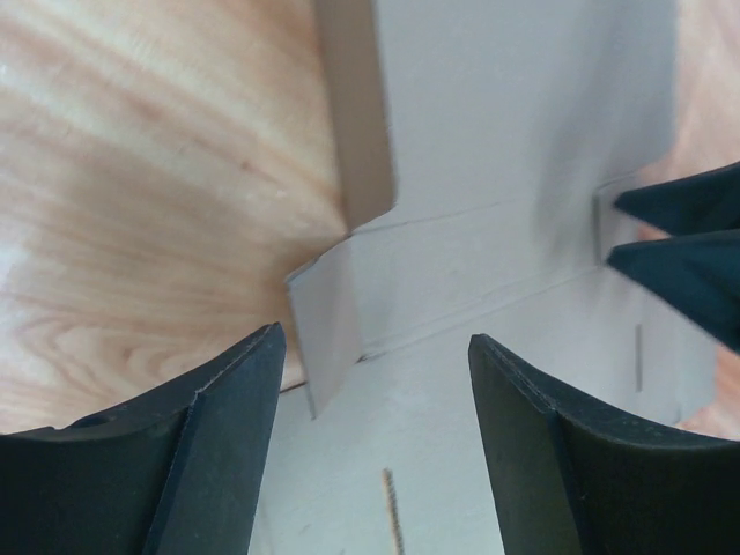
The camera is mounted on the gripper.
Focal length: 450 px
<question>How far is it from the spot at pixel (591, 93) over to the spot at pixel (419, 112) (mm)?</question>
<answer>Estimated: 151 millimetres.</answer>
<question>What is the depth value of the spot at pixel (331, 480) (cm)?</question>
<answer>Maybe 21.2 centimetres.</answer>
